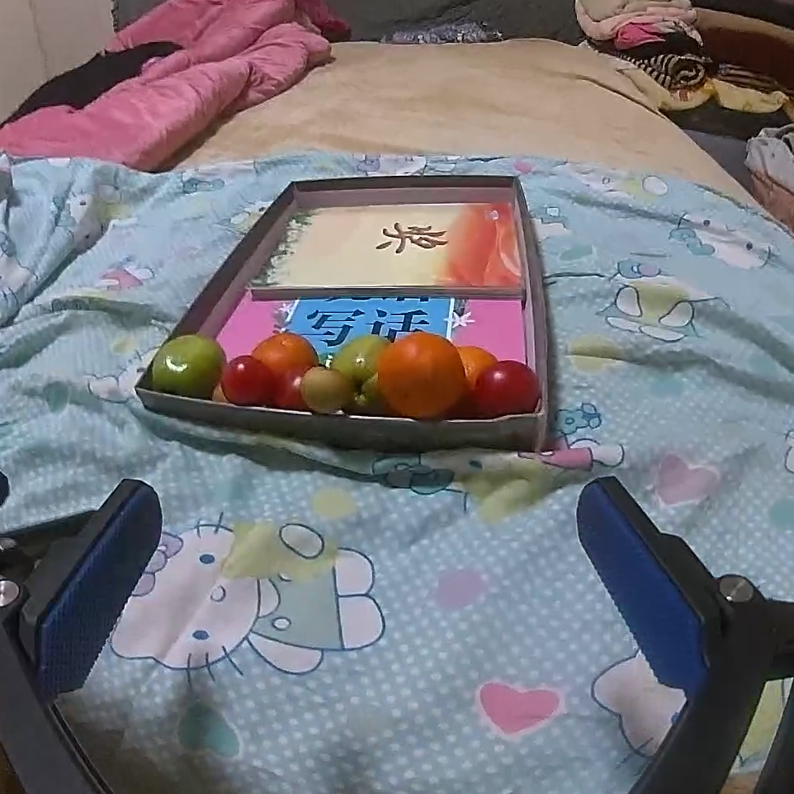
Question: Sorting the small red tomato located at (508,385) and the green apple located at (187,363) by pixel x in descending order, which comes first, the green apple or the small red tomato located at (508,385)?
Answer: the small red tomato

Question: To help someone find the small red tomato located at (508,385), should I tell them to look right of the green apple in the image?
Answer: yes

